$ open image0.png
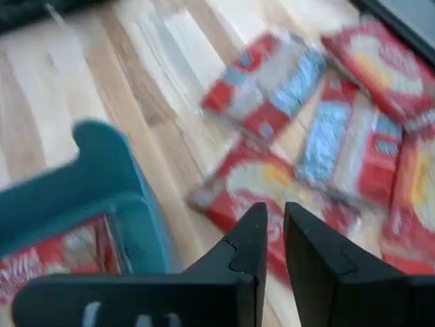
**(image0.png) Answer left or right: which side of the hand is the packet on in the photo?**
right

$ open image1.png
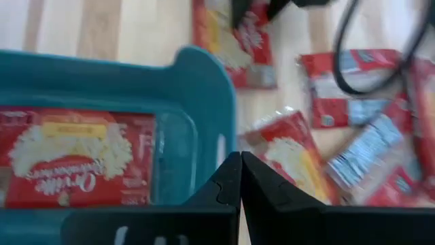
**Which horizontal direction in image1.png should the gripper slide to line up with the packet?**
left

